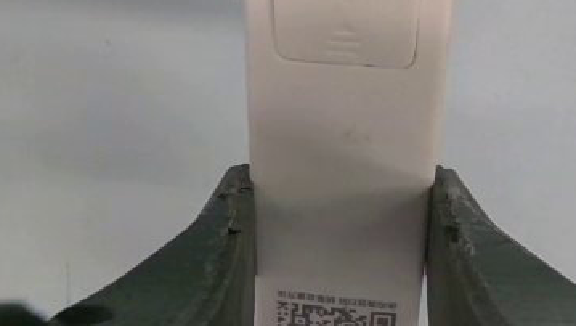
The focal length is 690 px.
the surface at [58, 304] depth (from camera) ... 324 mm.
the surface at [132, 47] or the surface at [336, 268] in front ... The surface at [336, 268].
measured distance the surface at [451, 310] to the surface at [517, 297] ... 29 mm.
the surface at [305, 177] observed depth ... 130 mm.
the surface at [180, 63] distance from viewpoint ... 267 mm.
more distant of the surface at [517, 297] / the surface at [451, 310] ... The surface at [451, 310].
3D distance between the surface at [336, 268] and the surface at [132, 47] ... 163 mm.
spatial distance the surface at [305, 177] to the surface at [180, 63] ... 150 mm.
